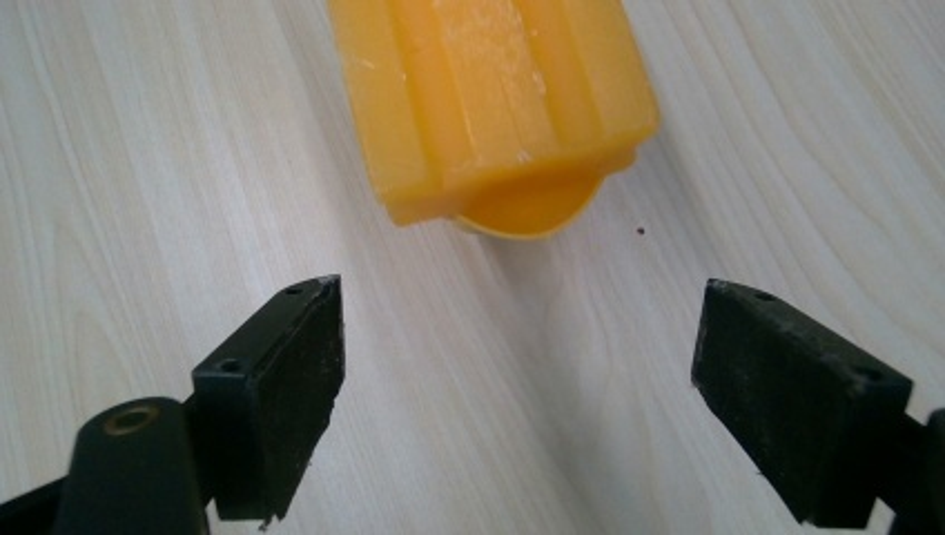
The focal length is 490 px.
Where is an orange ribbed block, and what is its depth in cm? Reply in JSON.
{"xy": [502, 103], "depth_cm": 11.6}
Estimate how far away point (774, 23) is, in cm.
20.2
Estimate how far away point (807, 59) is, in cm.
19.9
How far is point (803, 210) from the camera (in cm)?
18.9
